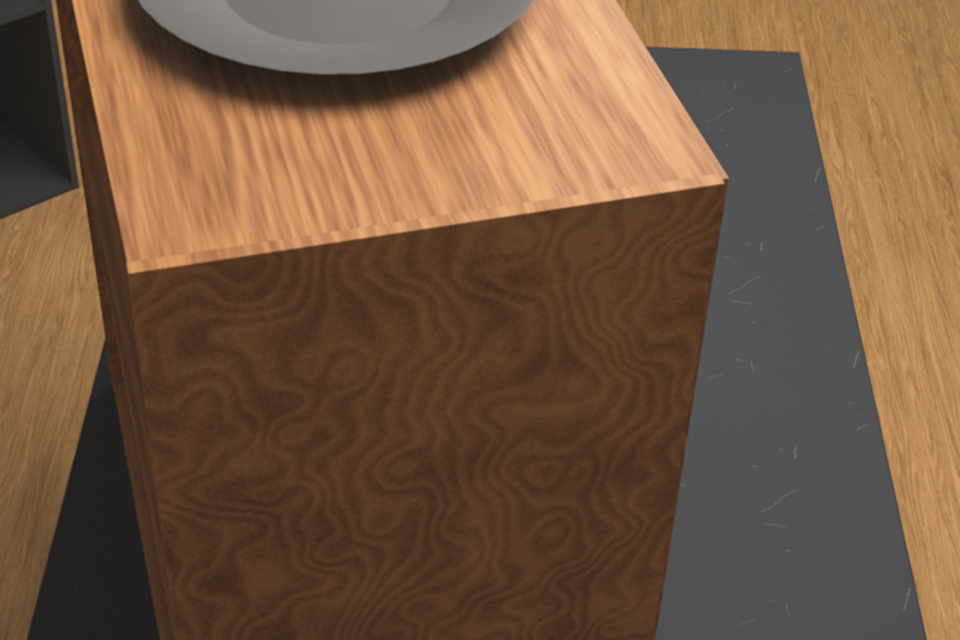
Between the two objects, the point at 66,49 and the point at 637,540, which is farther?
the point at 66,49

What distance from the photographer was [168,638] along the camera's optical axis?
1.248m

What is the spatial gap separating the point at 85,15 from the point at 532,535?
1.118 feet

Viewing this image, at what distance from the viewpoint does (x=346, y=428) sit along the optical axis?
2.642 feet

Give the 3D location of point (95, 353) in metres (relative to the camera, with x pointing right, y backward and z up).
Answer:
(-0.522, -2.380, -0.045)

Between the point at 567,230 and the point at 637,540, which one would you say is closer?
the point at 567,230

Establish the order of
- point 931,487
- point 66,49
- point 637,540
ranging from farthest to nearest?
point 931,487
point 66,49
point 637,540

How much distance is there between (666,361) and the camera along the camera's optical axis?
0.836 metres

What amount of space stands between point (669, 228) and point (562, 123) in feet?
0.233

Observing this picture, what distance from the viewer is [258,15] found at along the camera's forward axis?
853 millimetres

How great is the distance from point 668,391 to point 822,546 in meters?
0.540

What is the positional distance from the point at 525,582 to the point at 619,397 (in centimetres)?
13.2

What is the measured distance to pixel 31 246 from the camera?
8.345 feet

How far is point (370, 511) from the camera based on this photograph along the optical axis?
2.780ft

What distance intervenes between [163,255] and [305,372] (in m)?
0.090

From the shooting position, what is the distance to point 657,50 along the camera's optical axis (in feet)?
6.081

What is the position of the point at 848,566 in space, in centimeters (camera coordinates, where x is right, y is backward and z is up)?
(27.9, -132.9, -18.7)

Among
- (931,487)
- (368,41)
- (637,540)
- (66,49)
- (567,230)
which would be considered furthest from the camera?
(931,487)

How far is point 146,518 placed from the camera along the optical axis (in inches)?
52.44

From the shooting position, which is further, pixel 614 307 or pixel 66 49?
pixel 66 49

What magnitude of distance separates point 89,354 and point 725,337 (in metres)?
1.136

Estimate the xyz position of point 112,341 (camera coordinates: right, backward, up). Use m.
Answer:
(-0.295, -1.409, -0.017)

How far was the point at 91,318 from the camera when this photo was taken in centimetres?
243.2
